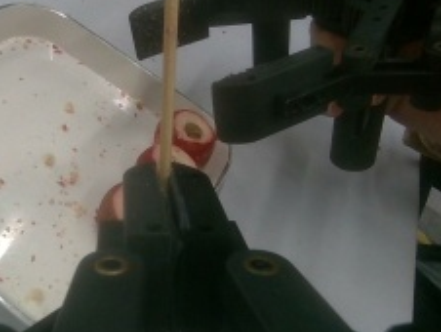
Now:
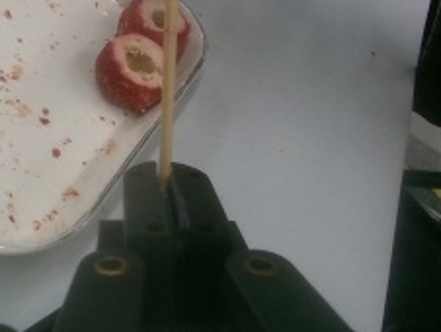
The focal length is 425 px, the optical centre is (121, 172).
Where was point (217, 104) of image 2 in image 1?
[241, 200]
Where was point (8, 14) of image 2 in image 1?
[65, 128]
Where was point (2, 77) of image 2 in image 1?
[62, 182]
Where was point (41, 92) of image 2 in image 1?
[94, 195]
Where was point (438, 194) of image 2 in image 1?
out of view
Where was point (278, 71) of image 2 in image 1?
[293, 168]
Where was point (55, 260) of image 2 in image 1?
out of view
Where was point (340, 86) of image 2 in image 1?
[350, 180]
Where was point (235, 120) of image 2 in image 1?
[257, 214]
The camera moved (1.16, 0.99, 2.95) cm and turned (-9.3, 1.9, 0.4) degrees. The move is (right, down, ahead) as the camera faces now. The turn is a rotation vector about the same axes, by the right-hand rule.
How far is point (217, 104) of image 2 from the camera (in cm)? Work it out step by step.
Same point in image 1: (241, 200)
Lens distortion: small
Without the rotation = (241, 200) rotated by (9.3, -1.9, -0.4) degrees = (226, 130)
Parallax in y = 130 - 104 = 26 px
Pixels from centre = 130 - 172 = -42 px
Depth = (focal length * move down - pixels from centre * move ahead) / parallax = (425 * 0.99 - (-42) * 2.95) / 26 = (420.75 - (-123.9)) / 26 = 544.65 / 26 = 20.9 cm
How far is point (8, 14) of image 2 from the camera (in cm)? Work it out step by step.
Same point in image 1: (65, 128)
Lens distortion: small
Without the rotation = (65, 128) rotated by (9.3, -1.9, -0.4) degrees = (48, 56)
Parallax in y = 56 - 14 = 42 px
Pixels from centre = 56 - 172 = -116 px
Depth = (focal length * move down - pixels from centre * move ahead) / parallax = (425 * 0.99 - (-116) * 2.95) / 42 = (420.75 - (-342.2)) / 42 = 762.95 / 42 = 18.2 cm
